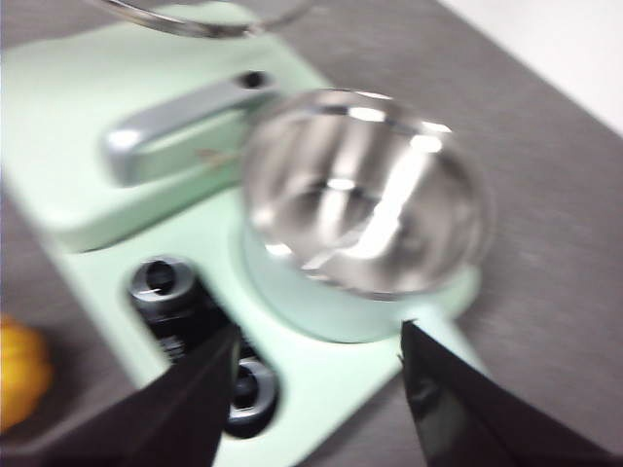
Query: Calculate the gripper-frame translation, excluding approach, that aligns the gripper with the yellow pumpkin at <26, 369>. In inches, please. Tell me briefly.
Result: Slide 7.2 inches left and 4.2 inches down.
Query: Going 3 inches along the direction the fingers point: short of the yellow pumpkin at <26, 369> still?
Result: Yes
